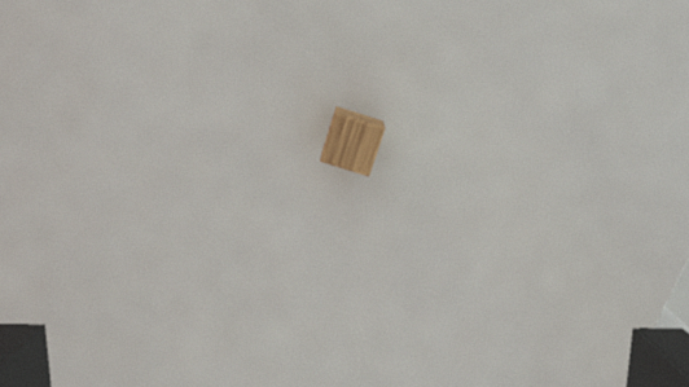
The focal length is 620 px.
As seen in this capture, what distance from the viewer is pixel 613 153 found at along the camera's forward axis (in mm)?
363

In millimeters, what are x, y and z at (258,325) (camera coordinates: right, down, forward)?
(-55, 84, 394)

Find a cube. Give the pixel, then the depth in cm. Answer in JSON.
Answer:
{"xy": [352, 141], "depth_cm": 33.3}

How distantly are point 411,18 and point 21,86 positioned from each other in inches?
8.94

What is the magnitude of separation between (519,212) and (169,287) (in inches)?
8.69

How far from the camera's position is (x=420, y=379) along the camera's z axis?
1.323 ft

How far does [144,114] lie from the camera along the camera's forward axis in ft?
1.18

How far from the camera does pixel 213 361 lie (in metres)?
0.40

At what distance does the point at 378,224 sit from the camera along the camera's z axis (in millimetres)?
376

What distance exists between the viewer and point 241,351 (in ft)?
1.31

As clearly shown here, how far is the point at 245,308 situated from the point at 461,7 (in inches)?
8.77

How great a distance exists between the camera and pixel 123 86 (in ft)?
1.16

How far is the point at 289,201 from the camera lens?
0.37 m

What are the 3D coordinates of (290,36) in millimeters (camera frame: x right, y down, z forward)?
(-30, -88, 347)

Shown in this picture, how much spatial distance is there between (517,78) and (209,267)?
21.6 centimetres
